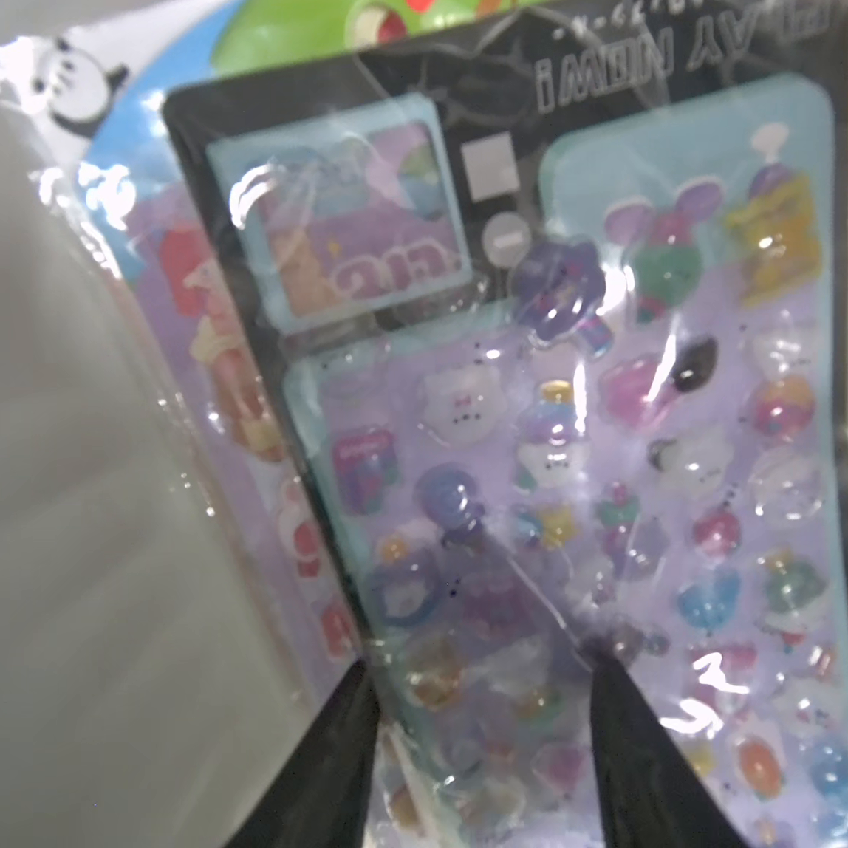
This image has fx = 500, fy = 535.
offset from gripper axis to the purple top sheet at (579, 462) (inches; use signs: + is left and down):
-0.6, -1.7
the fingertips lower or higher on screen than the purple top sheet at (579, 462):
lower
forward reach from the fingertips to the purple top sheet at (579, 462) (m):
0.008
